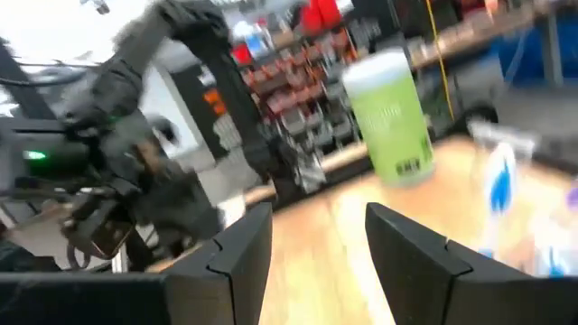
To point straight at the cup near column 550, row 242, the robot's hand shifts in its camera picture down.
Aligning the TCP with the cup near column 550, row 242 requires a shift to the right.
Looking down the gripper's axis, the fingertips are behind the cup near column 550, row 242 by 158 mm.
